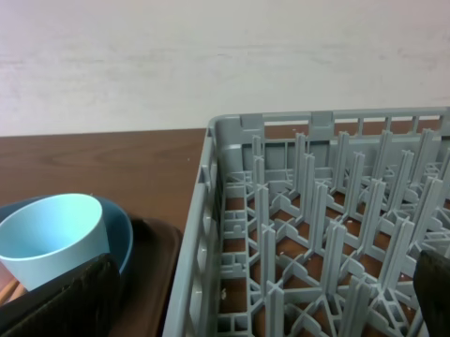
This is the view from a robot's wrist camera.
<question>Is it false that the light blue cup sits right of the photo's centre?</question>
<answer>Yes</answer>
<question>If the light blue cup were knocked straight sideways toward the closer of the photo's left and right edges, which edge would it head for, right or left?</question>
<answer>Left</answer>
